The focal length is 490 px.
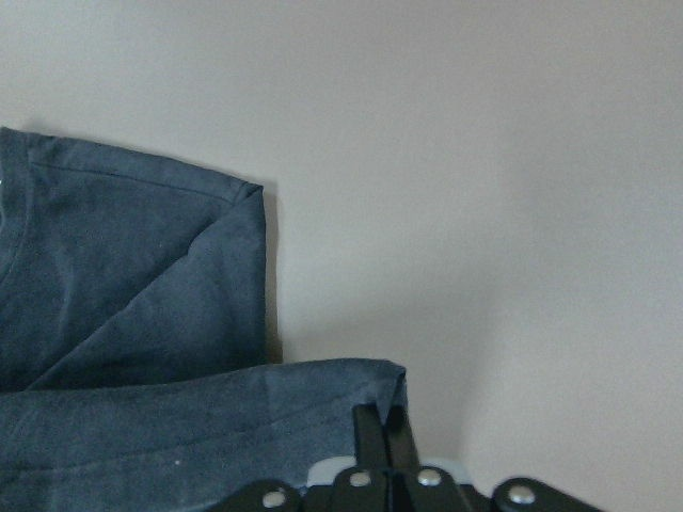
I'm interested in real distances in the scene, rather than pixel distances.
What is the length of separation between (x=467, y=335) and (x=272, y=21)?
0.687ft

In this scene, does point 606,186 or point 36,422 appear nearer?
point 36,422

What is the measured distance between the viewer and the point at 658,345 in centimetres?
22.8

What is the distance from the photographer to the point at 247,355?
0.26 meters

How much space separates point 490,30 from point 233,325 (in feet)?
0.69

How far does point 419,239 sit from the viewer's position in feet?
0.86

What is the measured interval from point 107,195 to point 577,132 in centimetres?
26.3

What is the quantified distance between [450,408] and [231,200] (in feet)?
0.53

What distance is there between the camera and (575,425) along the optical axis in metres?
0.23

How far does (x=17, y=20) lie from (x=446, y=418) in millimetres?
362

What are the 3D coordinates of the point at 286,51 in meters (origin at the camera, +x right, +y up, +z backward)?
(-0.033, 0.117, -0.286)

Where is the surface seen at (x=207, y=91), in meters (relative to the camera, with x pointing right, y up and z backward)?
(-0.080, 0.097, -0.294)

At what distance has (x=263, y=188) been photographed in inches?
10.82

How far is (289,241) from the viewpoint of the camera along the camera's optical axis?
0.27 m

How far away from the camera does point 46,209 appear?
0.950ft

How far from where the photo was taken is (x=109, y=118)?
0.998ft

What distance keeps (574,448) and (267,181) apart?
206 millimetres

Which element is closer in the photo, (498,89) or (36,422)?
(36,422)

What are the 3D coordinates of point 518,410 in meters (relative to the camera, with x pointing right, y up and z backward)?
(0.084, -0.075, -0.236)

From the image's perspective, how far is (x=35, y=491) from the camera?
220 millimetres

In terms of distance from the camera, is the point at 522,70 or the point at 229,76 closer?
the point at 522,70

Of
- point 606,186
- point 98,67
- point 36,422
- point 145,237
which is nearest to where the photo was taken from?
point 36,422

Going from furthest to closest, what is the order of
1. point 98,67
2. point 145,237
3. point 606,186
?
1. point 98,67
2. point 145,237
3. point 606,186
